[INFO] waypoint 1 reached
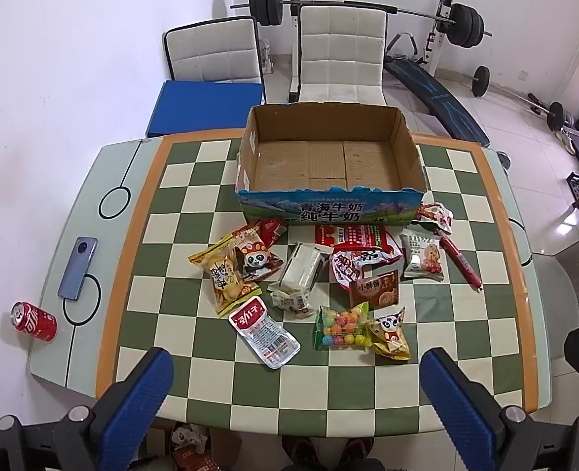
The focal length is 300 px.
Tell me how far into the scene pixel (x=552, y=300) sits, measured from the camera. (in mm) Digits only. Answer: 740
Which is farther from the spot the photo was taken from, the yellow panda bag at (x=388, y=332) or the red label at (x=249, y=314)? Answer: red label
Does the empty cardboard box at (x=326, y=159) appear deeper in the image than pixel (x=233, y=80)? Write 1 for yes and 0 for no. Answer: 0
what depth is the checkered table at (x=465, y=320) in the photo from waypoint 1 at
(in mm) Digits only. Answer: 490
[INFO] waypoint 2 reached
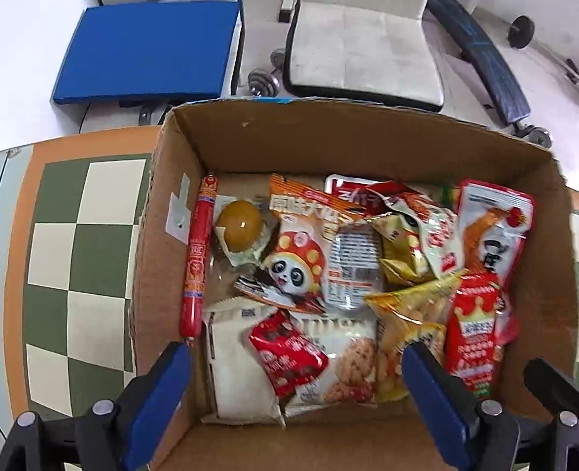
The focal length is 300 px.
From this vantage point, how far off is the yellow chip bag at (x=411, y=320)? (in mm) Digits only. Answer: 208
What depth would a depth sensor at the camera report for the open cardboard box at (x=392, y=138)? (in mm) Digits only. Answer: 215
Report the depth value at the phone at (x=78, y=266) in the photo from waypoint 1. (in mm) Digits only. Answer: 582
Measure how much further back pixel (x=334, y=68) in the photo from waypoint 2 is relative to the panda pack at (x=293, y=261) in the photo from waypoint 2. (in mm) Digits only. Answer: 456
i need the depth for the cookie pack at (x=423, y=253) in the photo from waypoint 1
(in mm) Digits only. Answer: 544
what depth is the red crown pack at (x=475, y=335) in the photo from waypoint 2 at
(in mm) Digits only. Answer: 219
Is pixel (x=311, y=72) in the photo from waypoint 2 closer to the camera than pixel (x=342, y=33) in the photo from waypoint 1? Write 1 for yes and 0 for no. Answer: 1
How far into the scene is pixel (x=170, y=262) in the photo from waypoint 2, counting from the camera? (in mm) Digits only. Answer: 205
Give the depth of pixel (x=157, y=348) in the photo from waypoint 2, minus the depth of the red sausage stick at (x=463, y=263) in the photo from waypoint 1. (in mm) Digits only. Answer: -358
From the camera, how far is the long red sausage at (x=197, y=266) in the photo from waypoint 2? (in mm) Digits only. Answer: 231
